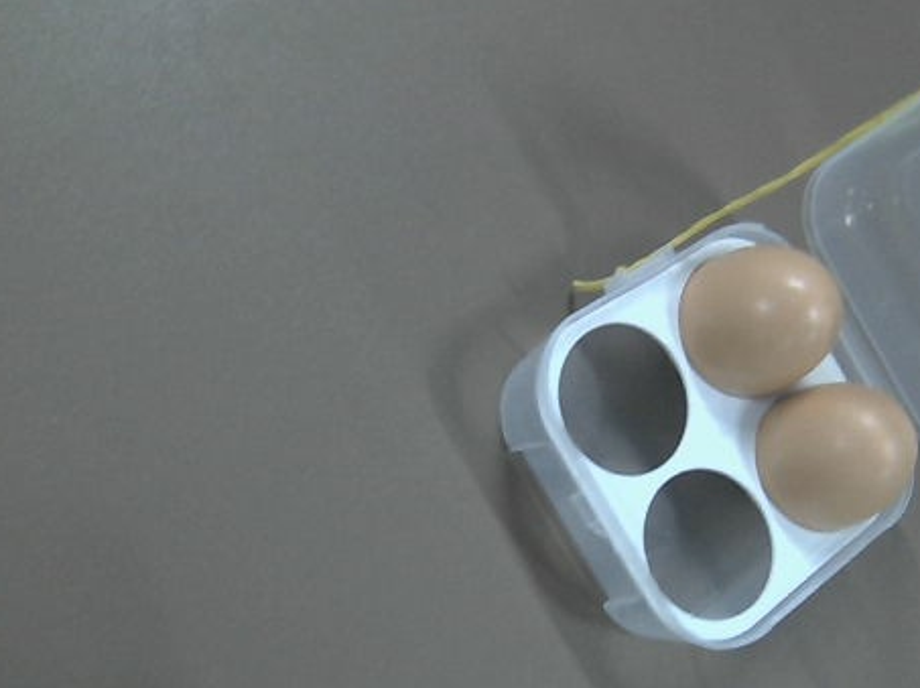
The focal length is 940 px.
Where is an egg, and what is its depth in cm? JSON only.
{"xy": [760, 313], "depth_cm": 25.2}
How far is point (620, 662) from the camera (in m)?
0.281
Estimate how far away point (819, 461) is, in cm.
25.9
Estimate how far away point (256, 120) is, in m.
0.265
